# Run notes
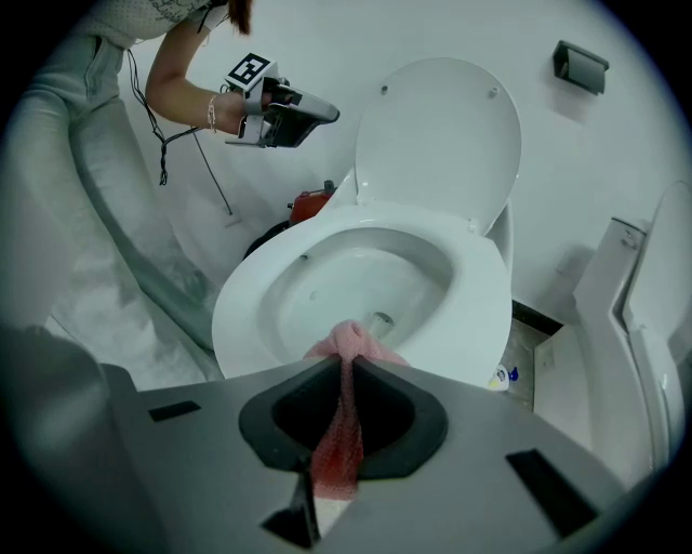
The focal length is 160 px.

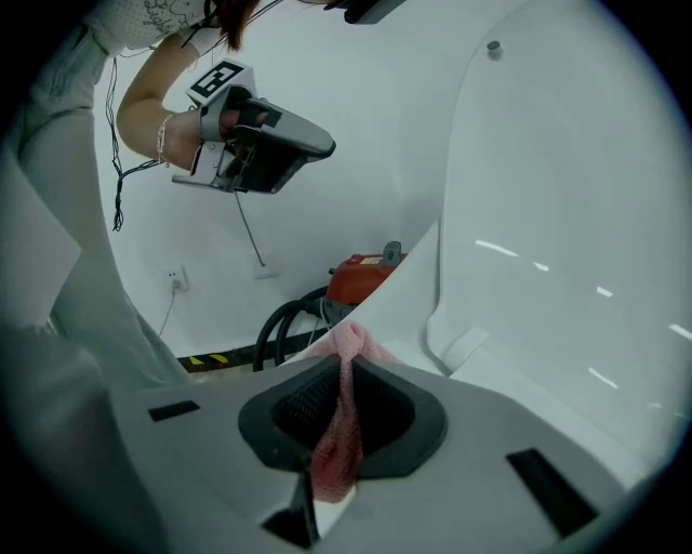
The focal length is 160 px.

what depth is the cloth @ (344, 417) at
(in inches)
3.7
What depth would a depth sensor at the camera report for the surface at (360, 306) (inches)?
6.2
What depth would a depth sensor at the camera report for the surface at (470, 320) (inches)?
4.5
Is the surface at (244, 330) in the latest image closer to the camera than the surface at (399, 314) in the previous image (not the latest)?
No.
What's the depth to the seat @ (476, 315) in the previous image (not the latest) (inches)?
5.6
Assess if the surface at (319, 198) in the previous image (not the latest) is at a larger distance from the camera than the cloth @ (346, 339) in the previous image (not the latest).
Yes.
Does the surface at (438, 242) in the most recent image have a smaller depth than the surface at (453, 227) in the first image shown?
Yes.
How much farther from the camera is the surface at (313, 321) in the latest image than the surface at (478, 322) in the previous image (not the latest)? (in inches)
18.6
